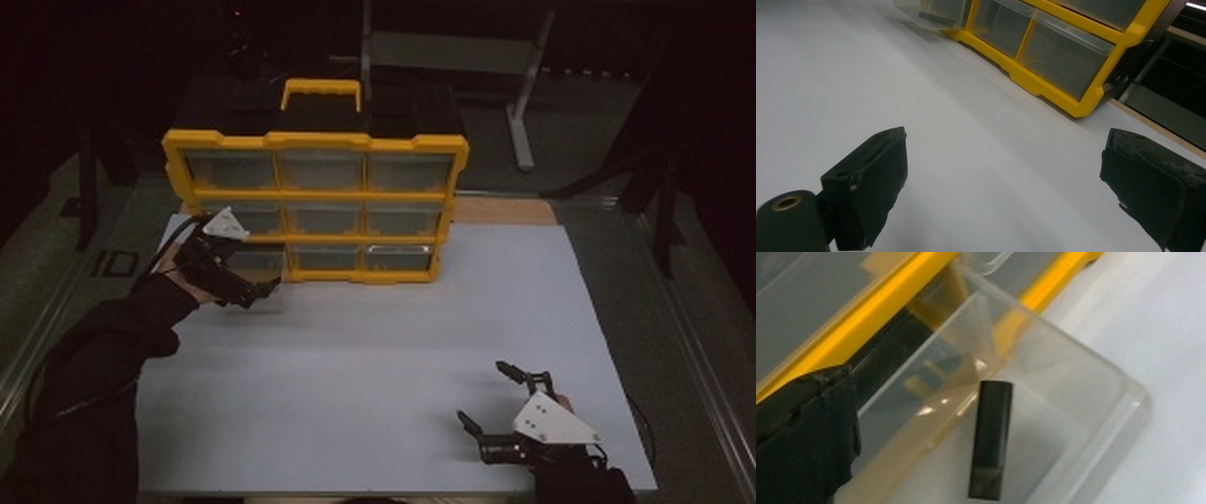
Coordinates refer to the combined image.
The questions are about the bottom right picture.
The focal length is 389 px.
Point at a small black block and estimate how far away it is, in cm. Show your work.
Pixel: (988, 440)
Edge pixels: (984, 500), (997, 381)
Size in the image = √((997 − 984)² + (500 − 381)²) = 120 px
Real size ≈ 5.9 cm
Distance from the camera = focal length × real size ÷ size in the image = 389 × 5.9 ÷ 120 = 19.1 cm
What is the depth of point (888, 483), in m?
0.21
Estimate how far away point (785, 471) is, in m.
0.06
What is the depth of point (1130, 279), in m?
0.27
